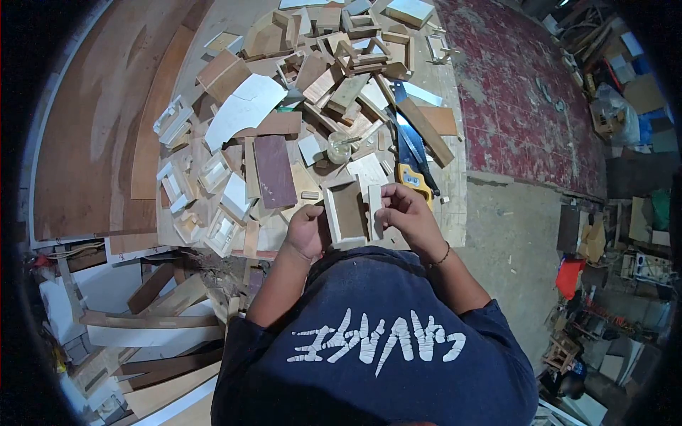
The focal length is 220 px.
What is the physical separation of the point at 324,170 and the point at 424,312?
495 millimetres

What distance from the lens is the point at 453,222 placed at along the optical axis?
662 mm

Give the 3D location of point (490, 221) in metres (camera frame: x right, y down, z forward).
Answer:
(1.040, 0.010, 1.417)

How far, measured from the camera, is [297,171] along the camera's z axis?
23.61 inches

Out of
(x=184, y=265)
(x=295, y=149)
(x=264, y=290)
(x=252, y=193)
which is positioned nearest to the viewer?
(x=264, y=290)

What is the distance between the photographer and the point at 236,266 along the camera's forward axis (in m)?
1.367

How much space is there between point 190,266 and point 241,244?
3.735ft

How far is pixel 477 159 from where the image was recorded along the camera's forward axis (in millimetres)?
1258

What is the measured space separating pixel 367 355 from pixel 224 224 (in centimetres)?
58.5

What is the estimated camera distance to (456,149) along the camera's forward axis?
0.642 m

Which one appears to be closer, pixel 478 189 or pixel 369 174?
pixel 369 174

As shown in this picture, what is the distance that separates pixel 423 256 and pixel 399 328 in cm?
12.9

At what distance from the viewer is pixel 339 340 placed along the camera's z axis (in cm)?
22.0

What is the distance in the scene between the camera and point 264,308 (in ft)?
1.205

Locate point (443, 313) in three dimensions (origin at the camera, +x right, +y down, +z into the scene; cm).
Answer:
(12.2, 12.5, 25.8)

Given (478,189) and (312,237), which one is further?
(478,189)

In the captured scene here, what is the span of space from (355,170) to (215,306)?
1.499 metres

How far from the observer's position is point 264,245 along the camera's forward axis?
0.633m

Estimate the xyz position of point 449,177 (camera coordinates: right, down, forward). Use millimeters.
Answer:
(313, -140, 649)

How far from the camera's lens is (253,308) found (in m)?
0.376

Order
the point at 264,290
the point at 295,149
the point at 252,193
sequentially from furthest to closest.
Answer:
the point at 295,149 → the point at 252,193 → the point at 264,290

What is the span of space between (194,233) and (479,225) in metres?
1.679

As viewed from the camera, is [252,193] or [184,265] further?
[184,265]
